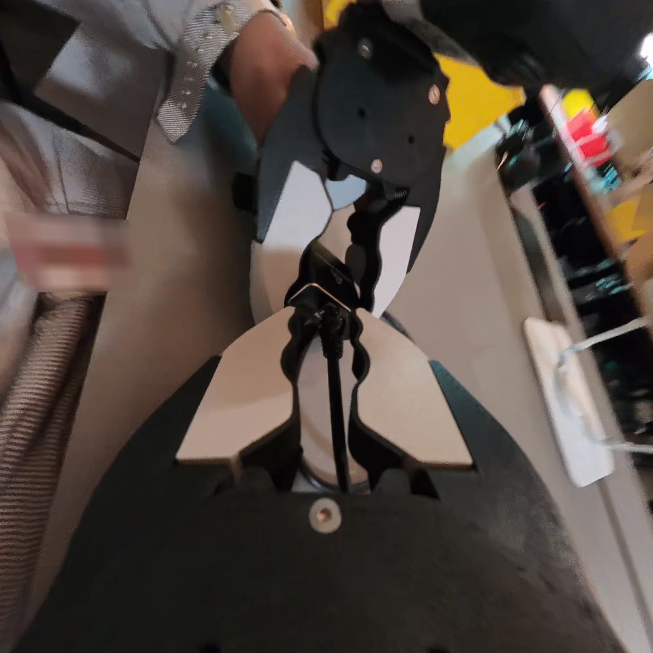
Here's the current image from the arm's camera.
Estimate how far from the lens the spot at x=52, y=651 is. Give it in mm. The depth is 38 mm.
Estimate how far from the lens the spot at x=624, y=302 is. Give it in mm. The depth is 1399 mm.
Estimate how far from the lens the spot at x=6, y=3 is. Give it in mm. The depth is 765 mm.
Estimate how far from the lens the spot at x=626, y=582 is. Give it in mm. The depth is 339 mm.
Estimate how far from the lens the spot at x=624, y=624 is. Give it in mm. The depth is 306 mm.
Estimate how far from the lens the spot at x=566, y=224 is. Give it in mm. The depth is 1509 mm.
